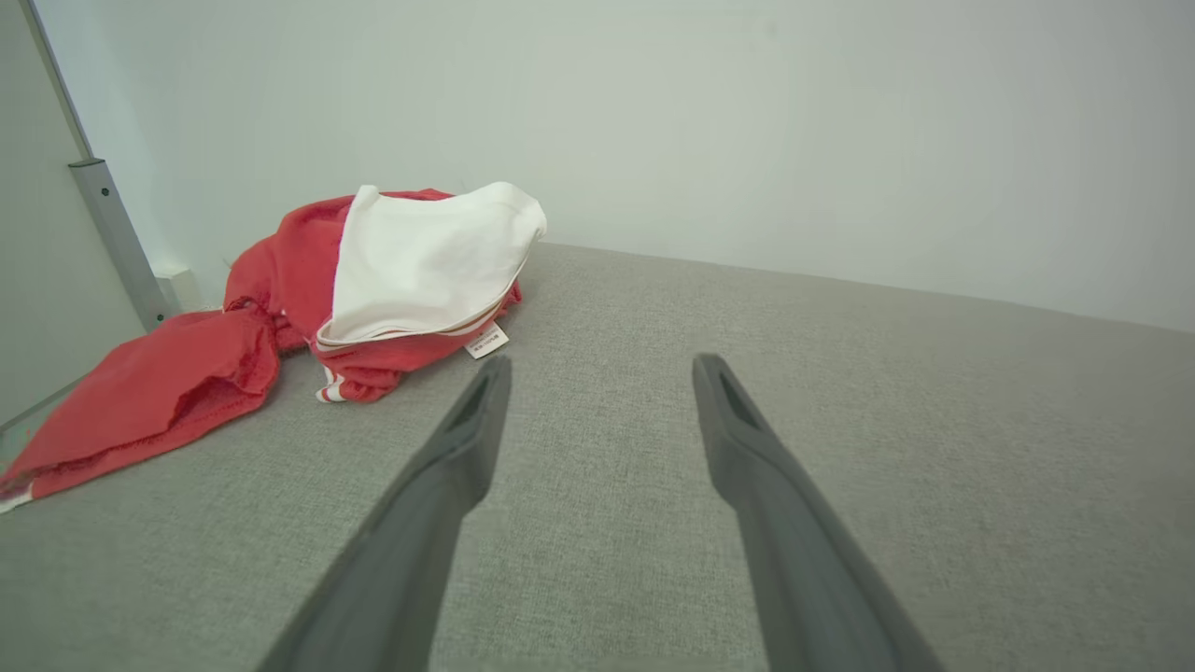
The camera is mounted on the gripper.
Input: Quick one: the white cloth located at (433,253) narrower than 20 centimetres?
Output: Yes.
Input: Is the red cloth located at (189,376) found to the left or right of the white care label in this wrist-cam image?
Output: Left.
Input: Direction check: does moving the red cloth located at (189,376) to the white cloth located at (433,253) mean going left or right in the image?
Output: Right.
